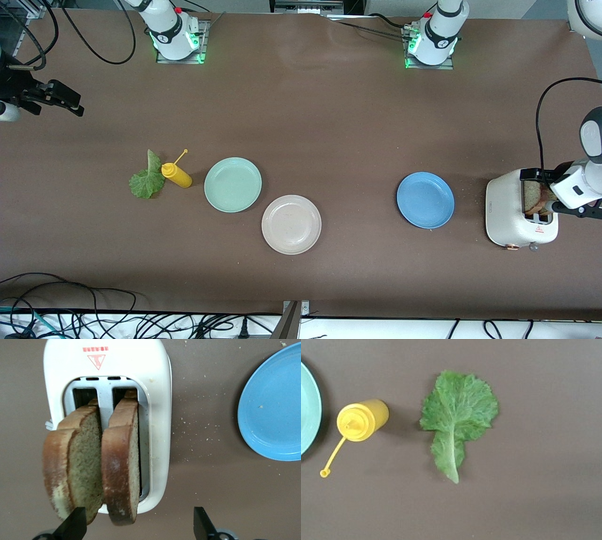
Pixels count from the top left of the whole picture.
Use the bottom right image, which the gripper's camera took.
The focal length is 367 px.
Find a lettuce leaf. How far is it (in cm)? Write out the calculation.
Pixel: (459, 415)
Edge pixels: (433, 454), (478, 377)
Span in the image = √((478 - 433)² + (454 - 377)²) = 89 px
True span ≈ 14.0 cm
Distance = focal length · true span / span in the image = 367 · 14.0 / 89 = 57.7 cm
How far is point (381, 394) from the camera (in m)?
0.589
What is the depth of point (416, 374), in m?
0.585
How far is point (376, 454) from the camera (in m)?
0.604
